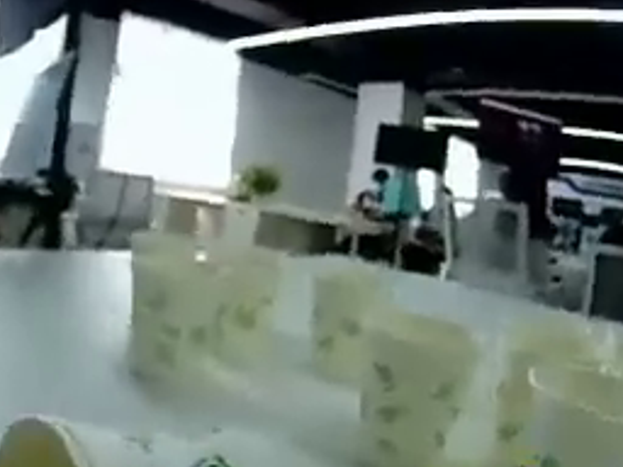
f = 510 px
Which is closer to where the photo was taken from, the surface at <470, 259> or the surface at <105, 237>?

Of the surface at <470, 259> and the surface at <105, 237>, the one in front from the camera's view is the surface at <470, 259>.

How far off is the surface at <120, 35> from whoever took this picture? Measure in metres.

The camera's distance to the surface at <120, 35> comes out to 4.96 m.

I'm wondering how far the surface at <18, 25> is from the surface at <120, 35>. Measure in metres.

The distance from the surface at <120, 35> to the surface at <18, 25> is 4.59 m.

